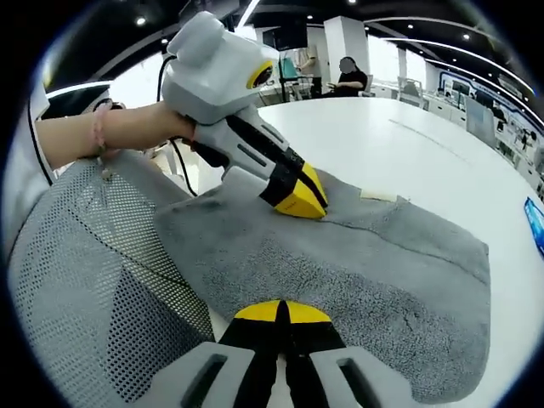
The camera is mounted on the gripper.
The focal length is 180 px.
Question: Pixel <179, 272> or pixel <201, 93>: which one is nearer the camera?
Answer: Pixel <201, 93>.

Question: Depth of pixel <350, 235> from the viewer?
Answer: Roughly 14.7 centimeters.

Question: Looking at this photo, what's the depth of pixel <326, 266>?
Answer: Roughly 12.8 centimeters.

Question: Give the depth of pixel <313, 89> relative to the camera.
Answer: Roughly 180.4 centimeters.

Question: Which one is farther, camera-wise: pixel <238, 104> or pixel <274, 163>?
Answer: Pixel <274, 163>.

